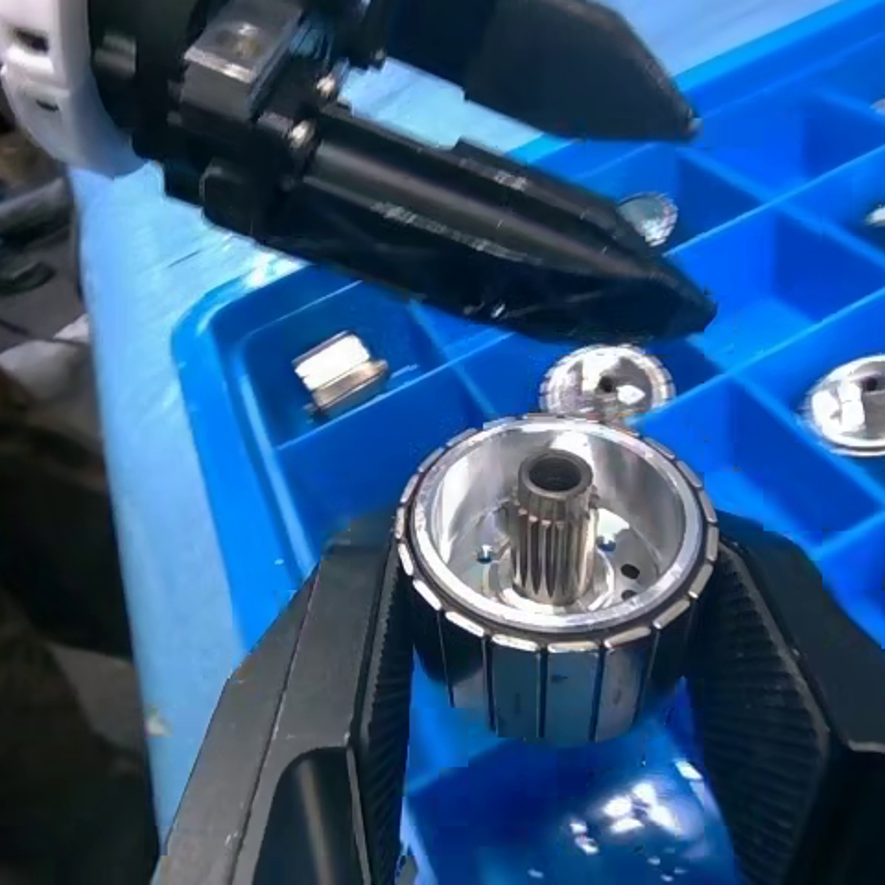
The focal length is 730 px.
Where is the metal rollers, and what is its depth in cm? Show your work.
Location: (554, 576)
Edge pixels: (497, 730), (590, 423)
Size in pixels = √((590 − 497)² + (730 − 423)²) = 321 px
Physical size ≈ 3.9 cm
Depth = focal length × physical size ÷ size in pixels = 730 × 3.9 ÷ 321 = 8.9 cm
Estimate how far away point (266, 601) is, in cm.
13.9
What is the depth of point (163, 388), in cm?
28.7
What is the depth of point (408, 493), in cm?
8.9
